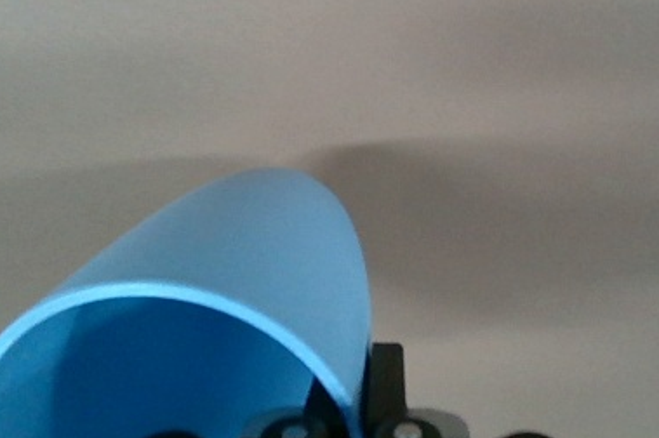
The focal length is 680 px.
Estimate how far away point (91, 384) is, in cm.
16.9
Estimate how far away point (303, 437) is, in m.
0.116
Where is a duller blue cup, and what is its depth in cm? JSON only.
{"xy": [202, 327], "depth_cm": 21.0}
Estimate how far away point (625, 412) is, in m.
0.301
